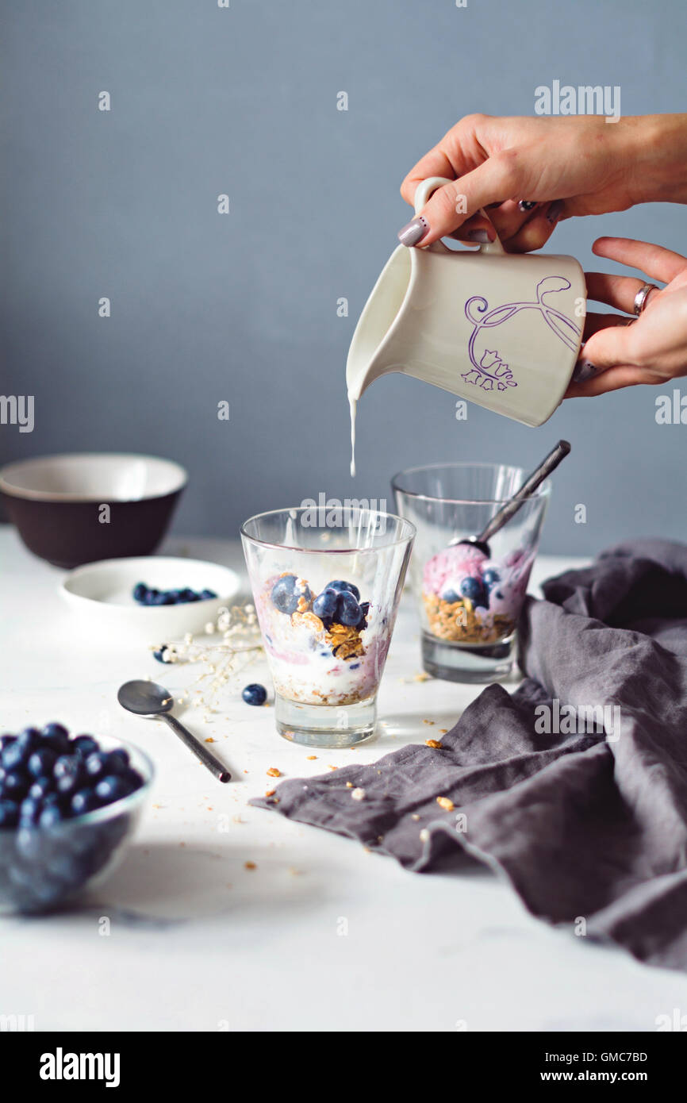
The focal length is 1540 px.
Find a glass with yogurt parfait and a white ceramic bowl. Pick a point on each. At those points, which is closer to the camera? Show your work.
Glass with yogurt parfait: at (325, 613), depth ≈ 73.2 cm
White ceramic bowl: at (147, 620), depth ≈ 87.9 cm
Depths: 73.2 < 87.9
Closer to the camera: glass with yogurt parfait
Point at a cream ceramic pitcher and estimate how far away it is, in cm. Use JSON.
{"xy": [474, 324], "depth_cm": 75.4}
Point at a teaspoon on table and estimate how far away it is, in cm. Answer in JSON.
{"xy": [161, 709], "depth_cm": 79.1}
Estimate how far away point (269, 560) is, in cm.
74.1
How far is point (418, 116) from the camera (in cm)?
105.7
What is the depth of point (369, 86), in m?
1.06
